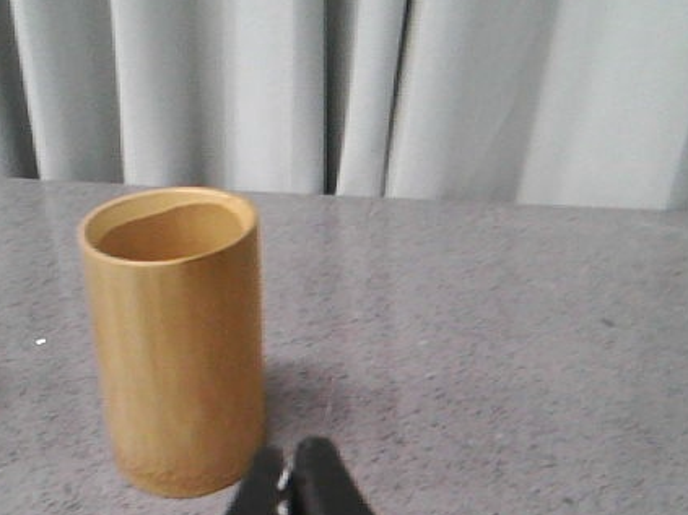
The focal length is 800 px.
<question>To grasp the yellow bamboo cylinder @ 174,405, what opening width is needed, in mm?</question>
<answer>The yellow bamboo cylinder @ 174,405: about 74 mm.</answer>
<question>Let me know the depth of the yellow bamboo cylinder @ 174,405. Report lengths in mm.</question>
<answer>355 mm, roughly.</answer>
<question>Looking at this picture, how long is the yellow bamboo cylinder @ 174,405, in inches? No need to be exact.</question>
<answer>It comes to about 6 in.</answer>
